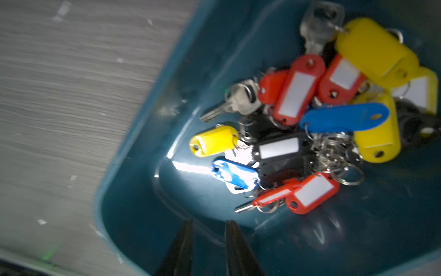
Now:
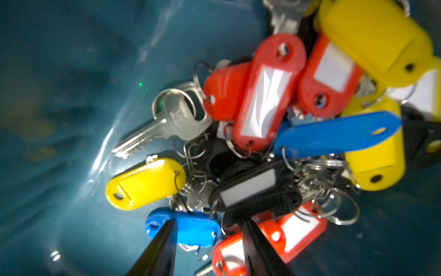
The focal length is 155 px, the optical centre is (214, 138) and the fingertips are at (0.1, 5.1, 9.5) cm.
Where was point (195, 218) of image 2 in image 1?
[243, 167]
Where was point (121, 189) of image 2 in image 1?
[198, 143]
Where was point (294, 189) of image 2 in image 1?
[312, 156]
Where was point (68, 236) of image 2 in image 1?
[163, 169]
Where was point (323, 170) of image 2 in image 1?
[339, 145]
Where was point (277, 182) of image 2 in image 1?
[300, 149]
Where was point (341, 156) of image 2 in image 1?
[352, 136]
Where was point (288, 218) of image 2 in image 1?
[309, 181]
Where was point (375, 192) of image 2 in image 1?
[379, 166]
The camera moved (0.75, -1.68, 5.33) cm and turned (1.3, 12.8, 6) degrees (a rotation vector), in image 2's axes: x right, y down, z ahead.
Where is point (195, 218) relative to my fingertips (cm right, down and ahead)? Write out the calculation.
Same point in image 1: (243, 167)
Lens distortion: small
With the camera's turn undone = (243, 167) rotated by (-1.3, -12.8, -6) degrees = (211, 169)
Shift in y = 169 − 218 = -49 px
Pixels from centre = 169 − 138 = 31 px
Depth = (focal length × move down − pixels from centre × move ahead) / shift = (155 × (-1.68) − 31 × 5.33) / (-49) = (-260.4 − 165.23) / (-49) = -425.63 / (-49) = 8.7 cm
Right of the camera ≈ -1.0 cm
Down from the camera ≈ 4.2 cm
Offset = (right, down, depth) − fingertips = (-1.0, 4.2, 8.7) − (0.1, 5.1, 9.5) = (-1.1, -0.9, -0.8) cm
Between the fingers? maybe
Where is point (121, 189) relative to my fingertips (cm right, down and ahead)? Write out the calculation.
Same point in image 1: (198, 143)
Lens distortion: small
With the camera's turn undone = (198, 143) rotated by (-1.3, -12.8, -6) degrees = (162, 150)
Shift in x = 162 − 121 = 41 px
Pixels from centre = 162 − 214 = -52 px
Depth = (focal length × move right − pixels from centre × move ahead) / shift = (155 × 0.75 − (-52) × 5.33) / 41 = (116.25 − (-277.16)) / 41 = 393.41 / 41 = 9.6 cm
Right of the camera ≈ -5.8 cm
Down from the camera ≈ 2.9 cm
Offset = (right, down, depth) − fingertips = (-5.8, 2.9, 9.6) − (0.1, 5.1, 9.5) = (-5.9, -2.2, 0.1) cm
Between the fingers? no
